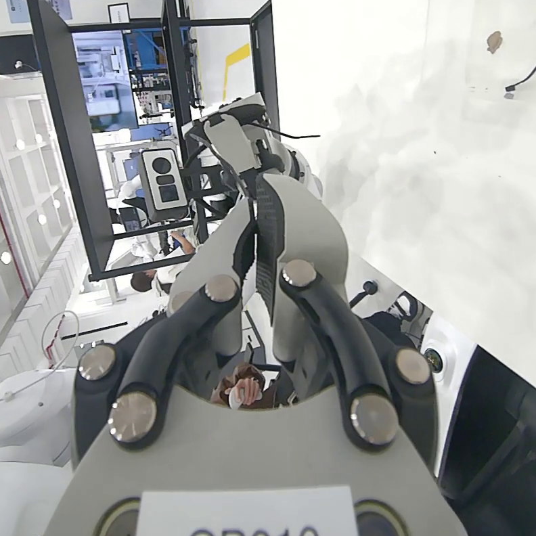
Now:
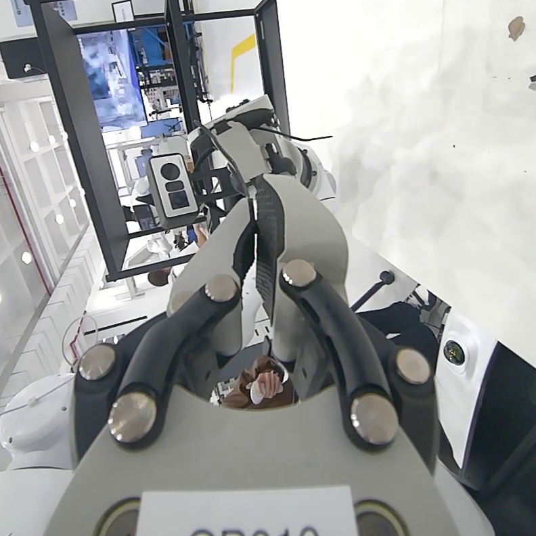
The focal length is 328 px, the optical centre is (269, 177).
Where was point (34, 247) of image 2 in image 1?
[14, 247]
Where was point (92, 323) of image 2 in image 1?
[71, 328]
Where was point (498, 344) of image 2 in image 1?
[478, 349]
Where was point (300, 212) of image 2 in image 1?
moved
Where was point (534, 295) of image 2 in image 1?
[506, 296]
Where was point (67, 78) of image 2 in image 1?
[60, 75]
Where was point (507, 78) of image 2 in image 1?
[484, 88]
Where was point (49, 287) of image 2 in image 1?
[27, 289]
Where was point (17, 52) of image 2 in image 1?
[9, 48]
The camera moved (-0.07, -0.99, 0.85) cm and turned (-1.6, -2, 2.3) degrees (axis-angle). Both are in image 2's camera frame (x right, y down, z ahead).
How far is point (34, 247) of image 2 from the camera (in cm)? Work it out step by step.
Match in image 1: (14, 247)
Lens distortion: too large to triangulate
Depth: about 423.6 cm
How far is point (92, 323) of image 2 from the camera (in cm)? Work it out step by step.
Match in image 1: (71, 328)
Lens distortion: small
With the camera's turn undone = (71, 328) rotated by (1.6, 2, -2.3) degrees = (94, 322)
Parallax in x = 94 - 92 = 2 px, too small to triangulate
Depth: about 438.7 cm
